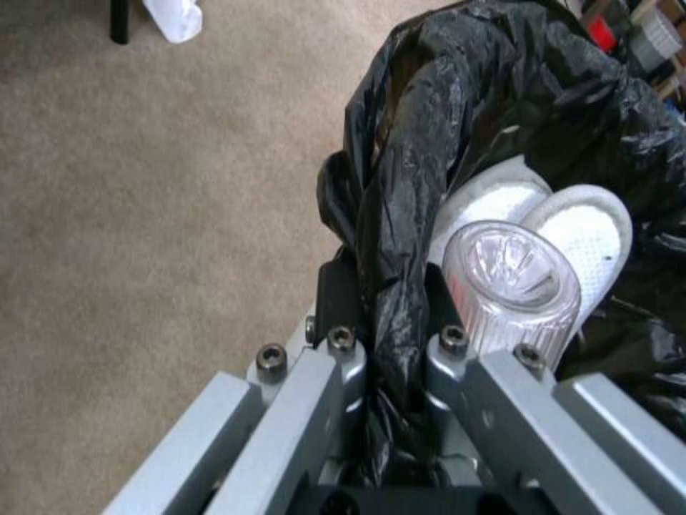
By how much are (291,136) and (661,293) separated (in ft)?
1.979

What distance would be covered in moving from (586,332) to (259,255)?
0.451m

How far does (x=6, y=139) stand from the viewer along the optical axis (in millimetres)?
434

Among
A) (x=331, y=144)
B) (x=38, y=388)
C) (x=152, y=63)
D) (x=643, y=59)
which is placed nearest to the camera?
(x=38, y=388)

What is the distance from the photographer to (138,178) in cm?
50.4

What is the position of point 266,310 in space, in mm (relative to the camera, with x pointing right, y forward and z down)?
(-119, 537, 61)

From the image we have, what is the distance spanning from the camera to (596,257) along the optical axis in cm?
19.4

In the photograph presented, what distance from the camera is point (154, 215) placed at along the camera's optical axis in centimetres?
49.7

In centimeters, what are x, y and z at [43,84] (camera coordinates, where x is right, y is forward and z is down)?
(-42.0, 48.0, -18.1)

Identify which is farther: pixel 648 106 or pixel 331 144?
pixel 331 144

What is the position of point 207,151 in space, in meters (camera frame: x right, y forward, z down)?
(-0.228, 0.580, -0.132)

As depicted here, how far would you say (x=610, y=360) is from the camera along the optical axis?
0.213m

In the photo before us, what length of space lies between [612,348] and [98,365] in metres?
0.495

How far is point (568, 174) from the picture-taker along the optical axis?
0.199 metres

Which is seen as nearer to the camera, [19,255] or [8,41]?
[19,255]

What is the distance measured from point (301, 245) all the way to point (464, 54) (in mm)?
515

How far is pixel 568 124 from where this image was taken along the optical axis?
0.177 meters

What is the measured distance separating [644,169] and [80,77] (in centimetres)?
66.2

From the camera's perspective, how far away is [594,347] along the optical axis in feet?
0.723

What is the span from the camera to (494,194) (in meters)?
0.189

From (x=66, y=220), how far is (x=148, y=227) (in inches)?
3.68

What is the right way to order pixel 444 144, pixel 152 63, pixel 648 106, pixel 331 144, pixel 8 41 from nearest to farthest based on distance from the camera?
pixel 444 144, pixel 648 106, pixel 8 41, pixel 152 63, pixel 331 144

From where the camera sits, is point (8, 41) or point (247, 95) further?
point (247, 95)
